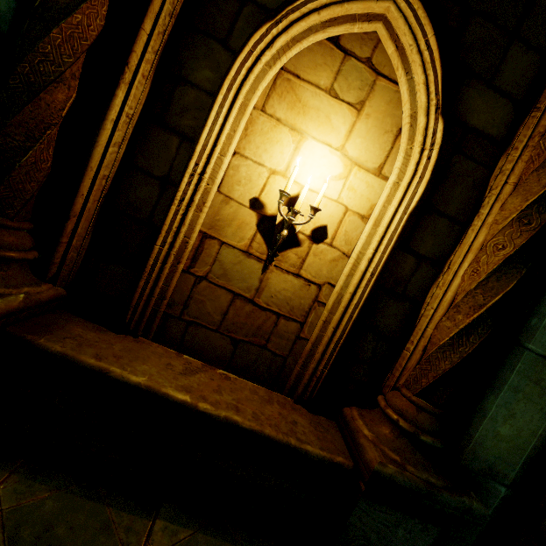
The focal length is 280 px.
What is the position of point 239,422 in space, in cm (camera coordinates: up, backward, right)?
(-124, -231, -28)

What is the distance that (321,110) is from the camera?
2820mm

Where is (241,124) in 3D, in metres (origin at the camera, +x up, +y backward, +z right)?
(1.43, -2.71, -0.31)

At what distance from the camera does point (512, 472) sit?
101 inches

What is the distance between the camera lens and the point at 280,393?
318 cm

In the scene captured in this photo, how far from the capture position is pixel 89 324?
8.72ft

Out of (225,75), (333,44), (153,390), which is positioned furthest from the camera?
(333,44)

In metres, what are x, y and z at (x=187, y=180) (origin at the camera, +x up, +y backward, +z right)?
(0.86, -2.60, -0.80)

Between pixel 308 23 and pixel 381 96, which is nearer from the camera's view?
pixel 308 23

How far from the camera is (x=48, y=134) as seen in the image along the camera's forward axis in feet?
7.35

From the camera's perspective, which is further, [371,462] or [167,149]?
[167,149]

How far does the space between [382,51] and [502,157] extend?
1.57 m

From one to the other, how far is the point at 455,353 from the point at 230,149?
112 inches

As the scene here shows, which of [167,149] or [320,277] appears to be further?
[320,277]

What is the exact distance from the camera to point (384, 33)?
2.70 metres

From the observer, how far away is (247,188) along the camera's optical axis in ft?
9.43

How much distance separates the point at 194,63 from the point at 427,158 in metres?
2.33

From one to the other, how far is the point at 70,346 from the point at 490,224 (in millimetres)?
3894

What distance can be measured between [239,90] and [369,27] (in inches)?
55.7

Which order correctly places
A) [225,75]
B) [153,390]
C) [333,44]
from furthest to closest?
[333,44]
[225,75]
[153,390]

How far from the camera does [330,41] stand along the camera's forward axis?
108 inches

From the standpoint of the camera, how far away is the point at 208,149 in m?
2.61

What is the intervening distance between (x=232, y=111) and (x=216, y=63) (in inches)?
16.9
